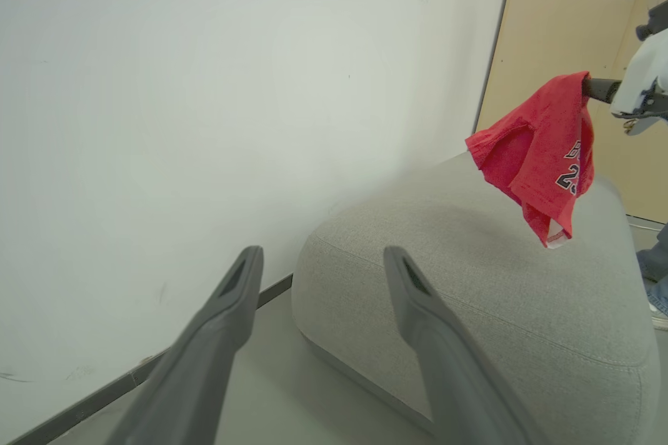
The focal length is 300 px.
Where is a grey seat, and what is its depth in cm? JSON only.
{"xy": [548, 305], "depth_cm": 40.0}
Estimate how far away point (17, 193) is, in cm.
41.6
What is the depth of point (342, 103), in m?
0.881
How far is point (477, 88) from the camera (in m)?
1.760
